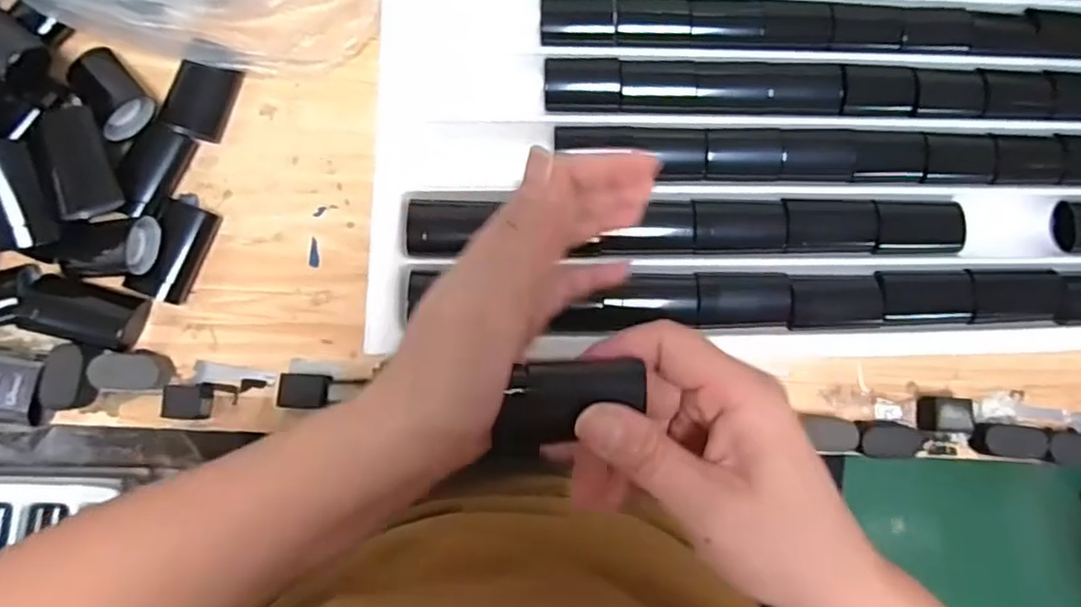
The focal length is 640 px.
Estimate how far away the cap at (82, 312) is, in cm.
36.3
